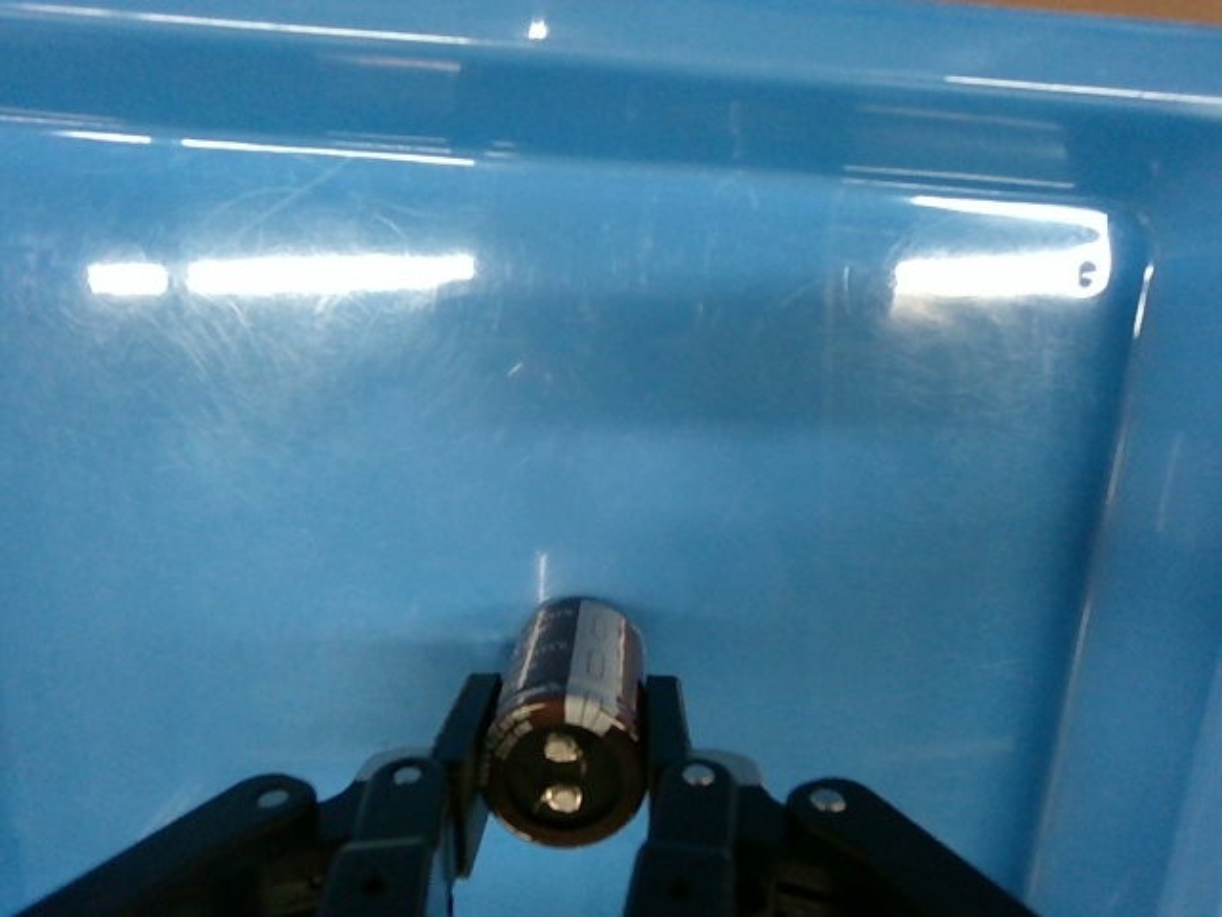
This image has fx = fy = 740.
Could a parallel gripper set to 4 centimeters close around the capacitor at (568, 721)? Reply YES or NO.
YES
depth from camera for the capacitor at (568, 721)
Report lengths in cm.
13.0
